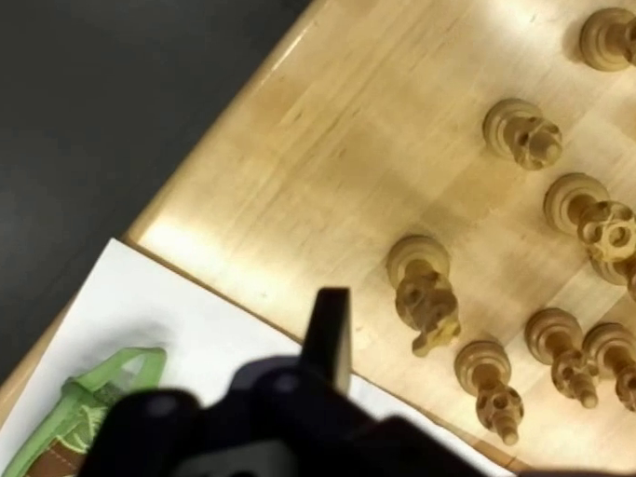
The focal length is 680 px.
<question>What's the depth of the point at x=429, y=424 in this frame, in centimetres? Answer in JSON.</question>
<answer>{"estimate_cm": 34.7}</answer>
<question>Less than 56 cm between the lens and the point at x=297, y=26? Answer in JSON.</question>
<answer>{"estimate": true}</answer>
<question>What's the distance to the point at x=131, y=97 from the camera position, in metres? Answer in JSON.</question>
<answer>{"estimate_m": 1.348}</answer>
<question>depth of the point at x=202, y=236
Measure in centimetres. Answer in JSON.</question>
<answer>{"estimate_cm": 33.4}</answer>
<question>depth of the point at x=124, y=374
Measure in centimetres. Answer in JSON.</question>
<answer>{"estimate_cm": 35.0}</answer>
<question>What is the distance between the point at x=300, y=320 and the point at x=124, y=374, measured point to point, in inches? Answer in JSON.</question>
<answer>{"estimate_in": 3.5}</answer>
